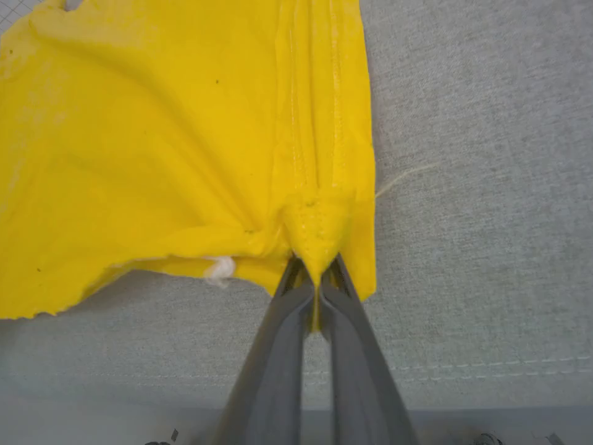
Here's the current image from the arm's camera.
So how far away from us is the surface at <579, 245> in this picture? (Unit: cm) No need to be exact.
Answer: It's roughly 10cm from the lens.
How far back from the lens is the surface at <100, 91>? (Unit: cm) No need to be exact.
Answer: Approximately 22cm.
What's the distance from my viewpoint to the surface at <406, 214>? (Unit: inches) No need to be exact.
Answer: About 5in.
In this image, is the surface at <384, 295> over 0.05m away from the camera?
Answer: yes
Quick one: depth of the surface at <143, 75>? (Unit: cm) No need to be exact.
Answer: Depth: 19cm.
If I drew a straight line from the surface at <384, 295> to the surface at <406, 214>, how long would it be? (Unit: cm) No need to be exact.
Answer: Somewhere around 4cm.
